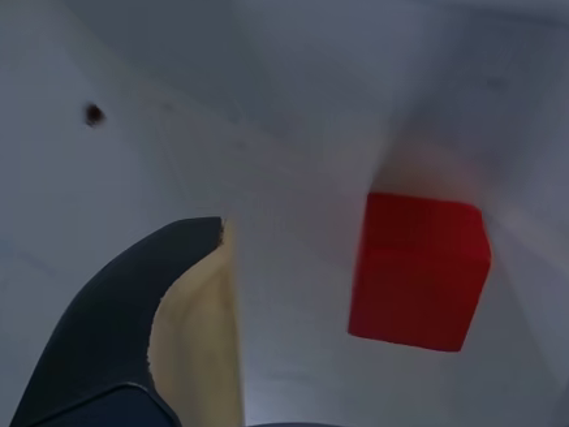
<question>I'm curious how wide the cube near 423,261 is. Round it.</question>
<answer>Looks like 4 cm.</answer>
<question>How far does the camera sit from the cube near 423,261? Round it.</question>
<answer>Approximately 16 cm.</answer>
